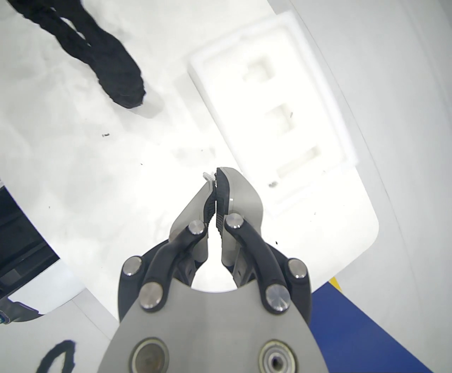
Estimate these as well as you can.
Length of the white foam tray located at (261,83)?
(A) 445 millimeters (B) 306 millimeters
B
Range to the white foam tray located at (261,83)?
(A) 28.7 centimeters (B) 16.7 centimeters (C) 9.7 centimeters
A
